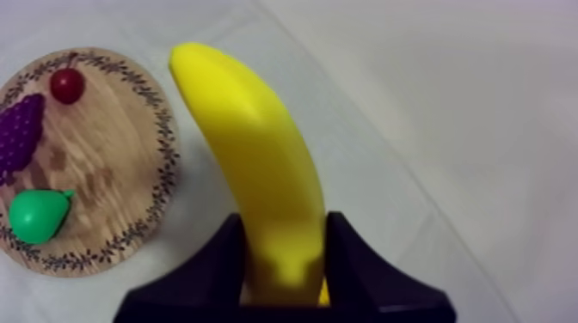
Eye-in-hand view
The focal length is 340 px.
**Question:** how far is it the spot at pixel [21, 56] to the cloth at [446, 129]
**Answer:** Roughly 635 mm in a straight line.

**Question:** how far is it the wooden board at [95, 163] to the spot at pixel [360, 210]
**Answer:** Roughly 376 mm in a straight line.

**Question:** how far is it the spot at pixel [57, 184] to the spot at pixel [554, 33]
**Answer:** Roughly 634 mm in a straight line.

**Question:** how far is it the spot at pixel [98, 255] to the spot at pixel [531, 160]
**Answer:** Roughly 589 mm in a straight line.

